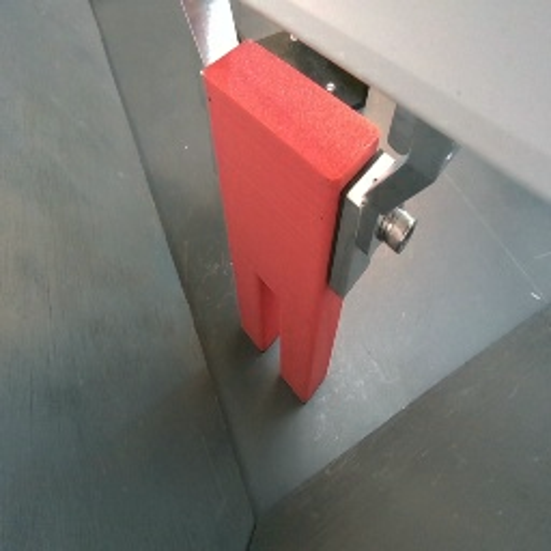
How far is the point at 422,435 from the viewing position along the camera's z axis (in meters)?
0.19

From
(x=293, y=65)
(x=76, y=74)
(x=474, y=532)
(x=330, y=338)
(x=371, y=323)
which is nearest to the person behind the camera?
(x=474, y=532)

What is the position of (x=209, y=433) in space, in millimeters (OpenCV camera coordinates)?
(-35, 69, 196)

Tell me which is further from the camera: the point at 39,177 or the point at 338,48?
the point at 39,177

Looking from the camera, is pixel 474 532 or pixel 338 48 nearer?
pixel 338 48

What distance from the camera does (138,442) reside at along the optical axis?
0.16 m

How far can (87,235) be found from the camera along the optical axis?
20.9 centimetres

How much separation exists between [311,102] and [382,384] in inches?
6.52

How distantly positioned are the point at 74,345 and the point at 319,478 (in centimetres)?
14.7

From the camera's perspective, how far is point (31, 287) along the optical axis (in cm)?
16.8

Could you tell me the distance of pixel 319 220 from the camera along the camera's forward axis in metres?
0.11

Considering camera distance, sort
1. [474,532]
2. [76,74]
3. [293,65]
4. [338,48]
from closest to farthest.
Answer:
[338,48]
[474,532]
[76,74]
[293,65]

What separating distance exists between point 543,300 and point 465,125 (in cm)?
26.0

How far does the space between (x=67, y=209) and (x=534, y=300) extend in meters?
0.34

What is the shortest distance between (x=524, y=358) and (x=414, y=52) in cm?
20.8

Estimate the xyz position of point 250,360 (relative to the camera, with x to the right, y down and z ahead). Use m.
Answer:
(-0.013, 0.045, 0.236)

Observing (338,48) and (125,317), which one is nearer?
(338,48)

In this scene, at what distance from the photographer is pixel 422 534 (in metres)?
0.15

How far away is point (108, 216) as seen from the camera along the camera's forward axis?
0.23 metres

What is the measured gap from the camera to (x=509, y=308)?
253 mm

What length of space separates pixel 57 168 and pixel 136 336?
0.348 ft

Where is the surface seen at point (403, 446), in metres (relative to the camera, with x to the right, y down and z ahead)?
(0.077, 0.074, 0.191)

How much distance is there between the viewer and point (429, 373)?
233 millimetres
